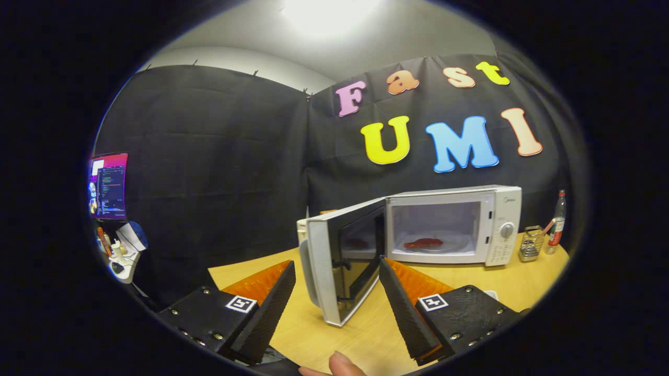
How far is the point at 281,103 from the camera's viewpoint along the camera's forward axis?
1108 millimetres

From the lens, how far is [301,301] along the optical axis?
0.33 meters

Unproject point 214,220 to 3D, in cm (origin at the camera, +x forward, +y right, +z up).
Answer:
(75.1, -69.6, -16.0)

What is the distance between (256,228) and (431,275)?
3.122 feet

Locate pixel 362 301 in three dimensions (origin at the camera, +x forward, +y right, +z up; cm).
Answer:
(30.2, 4.7, -26.4)

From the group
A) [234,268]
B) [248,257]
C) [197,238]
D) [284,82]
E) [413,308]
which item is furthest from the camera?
[284,82]

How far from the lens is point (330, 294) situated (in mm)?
207

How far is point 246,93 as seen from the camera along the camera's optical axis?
34.02 inches

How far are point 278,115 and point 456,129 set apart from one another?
1.17 m

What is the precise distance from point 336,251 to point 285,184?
0.98m

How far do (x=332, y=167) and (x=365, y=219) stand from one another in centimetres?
86.7

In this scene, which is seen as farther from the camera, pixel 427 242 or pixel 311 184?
pixel 311 184

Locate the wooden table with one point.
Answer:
(501, 284)

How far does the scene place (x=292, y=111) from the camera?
3.903 ft

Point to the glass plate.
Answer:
(454,244)

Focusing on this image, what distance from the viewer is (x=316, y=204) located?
47.22 inches

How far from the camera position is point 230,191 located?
32.92 inches

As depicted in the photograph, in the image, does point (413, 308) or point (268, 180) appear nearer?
point (413, 308)

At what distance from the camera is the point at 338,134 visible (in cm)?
113.5
